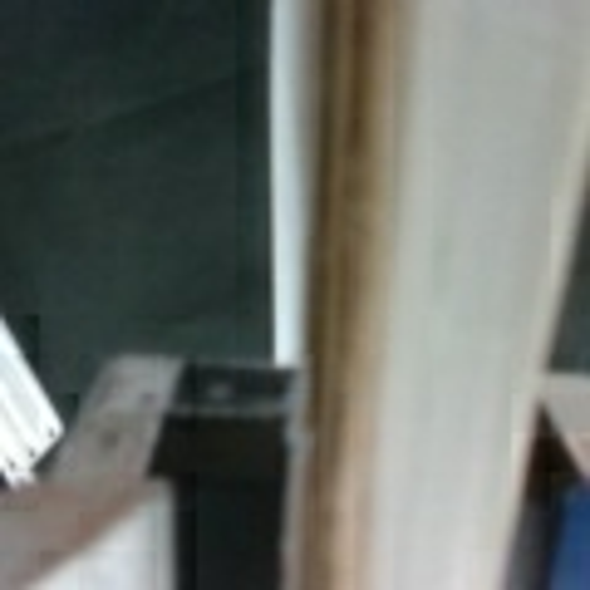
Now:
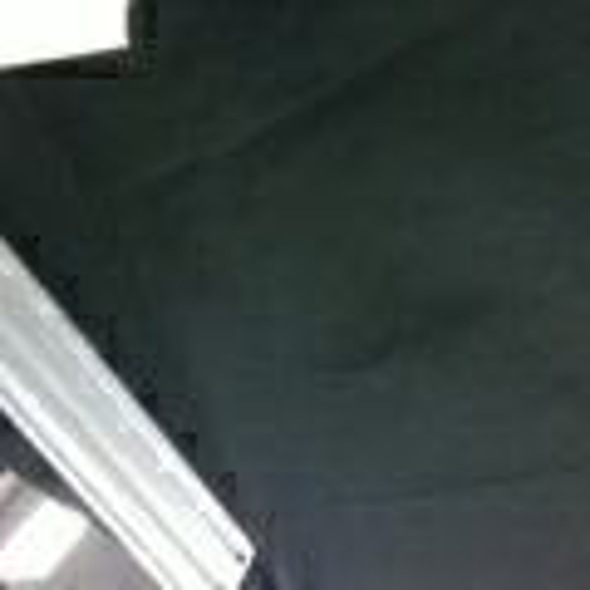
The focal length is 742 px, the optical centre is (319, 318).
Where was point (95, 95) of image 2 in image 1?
out of view
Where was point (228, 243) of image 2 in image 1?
[87, 199]
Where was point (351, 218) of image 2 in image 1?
[187, 193]
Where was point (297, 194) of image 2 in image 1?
[148, 167]
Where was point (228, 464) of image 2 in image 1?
[59, 399]
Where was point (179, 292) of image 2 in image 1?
[39, 236]
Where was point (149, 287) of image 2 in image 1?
[13, 228]
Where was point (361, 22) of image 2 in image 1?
[209, 46]
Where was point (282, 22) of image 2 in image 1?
[151, 33]
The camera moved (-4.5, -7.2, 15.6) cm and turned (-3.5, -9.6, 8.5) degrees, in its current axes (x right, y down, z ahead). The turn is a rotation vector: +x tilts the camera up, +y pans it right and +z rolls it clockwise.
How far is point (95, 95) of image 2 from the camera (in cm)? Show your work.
In image 1: out of view, so can't triangulate
Depth by eye ~ 51.5 cm
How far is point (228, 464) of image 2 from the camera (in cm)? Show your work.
In image 1: (59, 399)
Lens distortion: small
Without the rotation = (59, 399) rotated by (3.5, 9.6, -8.5) degrees = (203, 378)
Disparity in y = 378 - 464 = -86 px
Pixels from centre = 378 - 318 = 60 px
Depth = (focal length * move down - pixels from centre * move ahead) / disparity = (742 * (-7.2) - 60 * 15.6) / (-86) = (-5342.4 - 936) / (-86) = -6278.4 / (-86) = 73.0 cm
